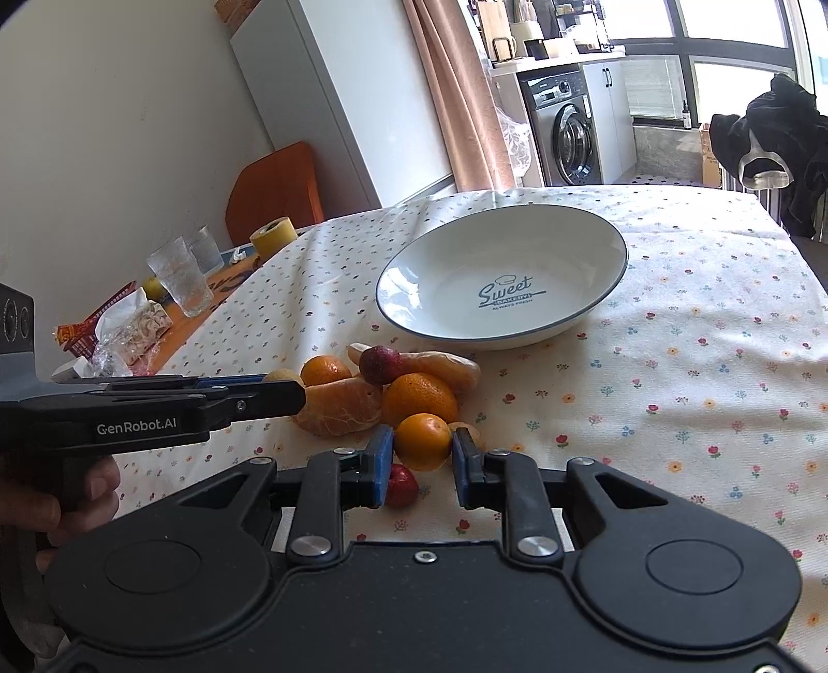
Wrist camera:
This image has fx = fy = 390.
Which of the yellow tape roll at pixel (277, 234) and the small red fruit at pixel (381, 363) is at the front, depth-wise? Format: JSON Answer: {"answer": "small red fruit"}
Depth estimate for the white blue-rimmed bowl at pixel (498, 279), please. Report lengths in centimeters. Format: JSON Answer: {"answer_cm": 33.7}
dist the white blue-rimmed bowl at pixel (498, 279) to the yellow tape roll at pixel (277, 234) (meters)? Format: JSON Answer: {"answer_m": 0.440}
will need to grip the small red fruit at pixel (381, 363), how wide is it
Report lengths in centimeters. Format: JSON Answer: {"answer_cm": 2.7}
